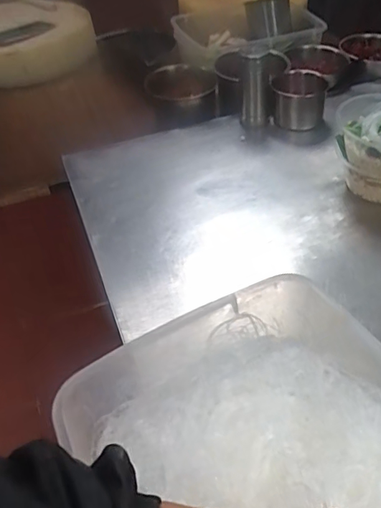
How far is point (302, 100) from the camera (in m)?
0.947
